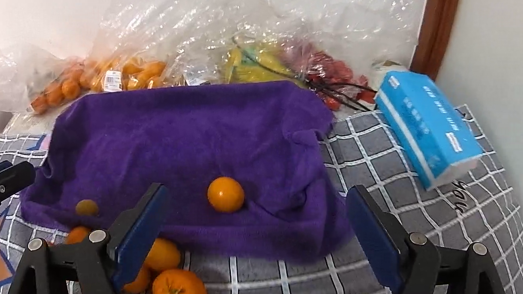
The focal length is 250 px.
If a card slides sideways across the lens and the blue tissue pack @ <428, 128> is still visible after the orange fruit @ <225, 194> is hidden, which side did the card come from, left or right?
Left.
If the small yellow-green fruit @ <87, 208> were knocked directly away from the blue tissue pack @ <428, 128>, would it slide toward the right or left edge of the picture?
Left.
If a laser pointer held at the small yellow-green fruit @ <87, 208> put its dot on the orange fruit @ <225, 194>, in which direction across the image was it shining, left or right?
Right.
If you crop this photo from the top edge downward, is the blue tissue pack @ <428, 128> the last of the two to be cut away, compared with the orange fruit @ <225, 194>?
No.
